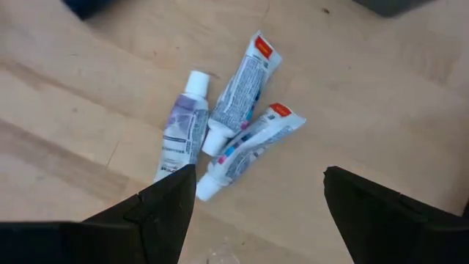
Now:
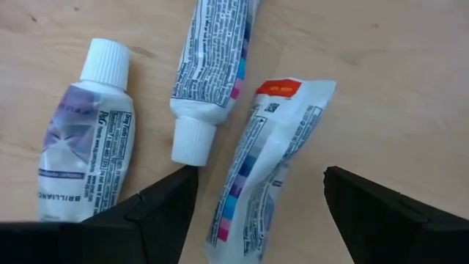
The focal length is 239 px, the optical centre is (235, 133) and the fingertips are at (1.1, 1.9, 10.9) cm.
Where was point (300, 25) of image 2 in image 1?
[302, 66]
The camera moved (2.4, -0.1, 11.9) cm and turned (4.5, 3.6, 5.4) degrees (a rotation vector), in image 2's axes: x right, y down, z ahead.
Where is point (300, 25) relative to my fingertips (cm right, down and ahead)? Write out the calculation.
In image 1: (302, 66)
Lens distortion: small
Corrected for the turn = (302, 66) rotated by (-4.5, -3.6, -5.4) degrees = (279, 82)
Disparity in y = 82 - 25 = 57 px
Pixels from centre = 82 - 133 = -51 px
Depth = (focal length * move down - pixels from centre * move ahead) / disparity = (239 * (-0.1) - (-51) * 11.9) / 57 = (-23.9 - (-606.9)) / 57 = 583 / 57 = 10.2 cm
Right of the camera = (x - centre x) * depth / focal length = (300 - 235) * 10.2 / 239 = 2.8 cm
Down from the camera = (y - centre y) * depth / focal length = (25 - 133) * 10.2 / 239 = -4.6 cm
Offset = (right, down, depth) - fingertips = (2.8, -4.6, 10.2) - (1.1, 1.9, 10.9) = (1.7, -6.5, -0.7) cm
Between the fingers? no
